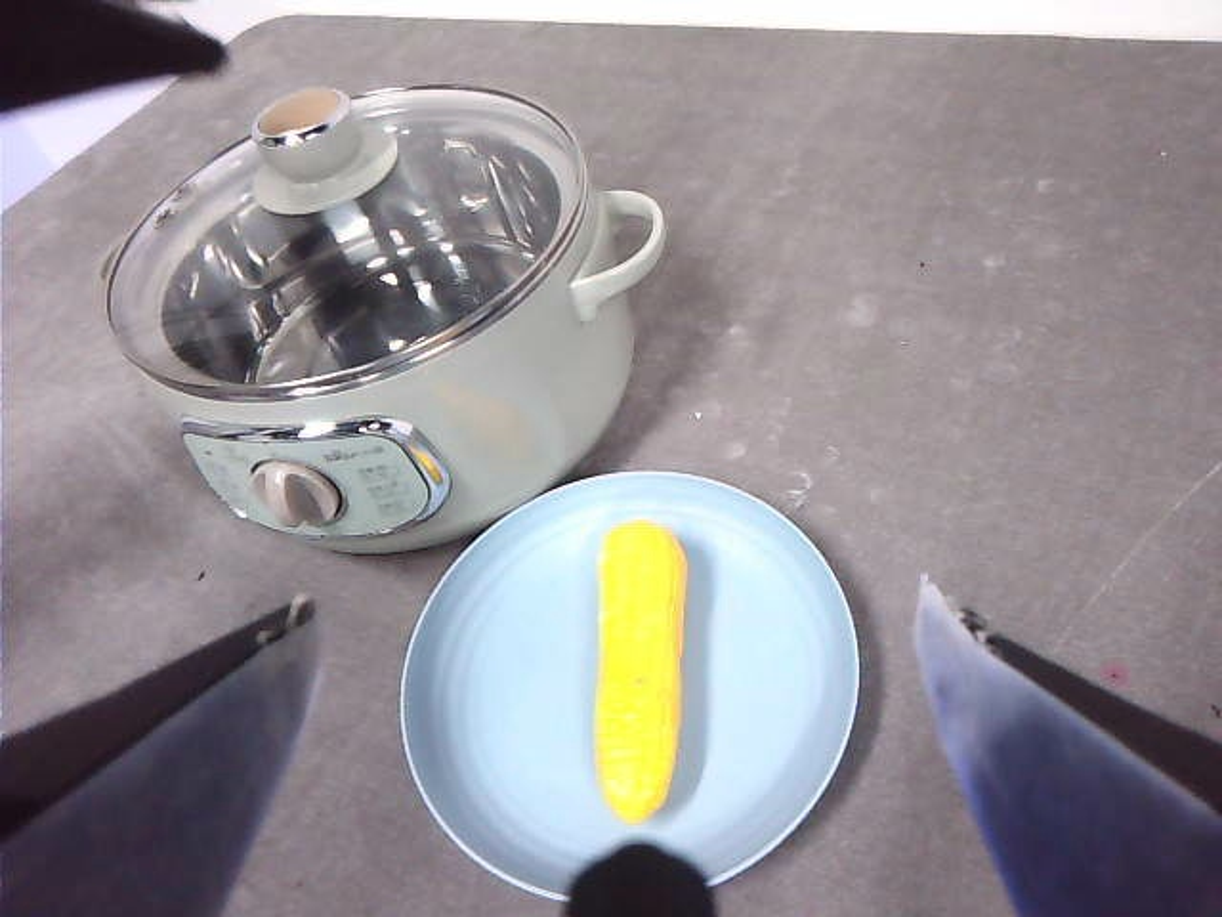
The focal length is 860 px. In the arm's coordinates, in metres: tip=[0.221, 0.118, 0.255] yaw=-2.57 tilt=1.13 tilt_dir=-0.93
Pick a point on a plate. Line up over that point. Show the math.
Plate: pixel (764, 669)
Spot straight below the gripper: below the image
Error right in the image ≈ 0.031 m
Error up in the image ≈ 0.117 m
Image right, in the arm's axes = (cos(yaw), sin(yaw)) = (cos(-2.57), sin(-2.57)) = (-0.841, -0.541)
Image up, in the arm's axes = (-sin(yaw), cos(yaw)) = (0.541, -0.841)
Move = error right × image right + error up × image up = 0.031 × (-0.841, -0.541) + 0.117 × (0.541, -0.841) = (0.037, -0.115) m
Target = tip + move = (0.221, 0.118) + (0.037, -0.115) = (0.258, 0.003) m
Distance to move = √(0.037² + (-0.115)²) = 0.121 m
Lined up before moving (within 0.02 m)? 0.121 ≥ 0.02, so no
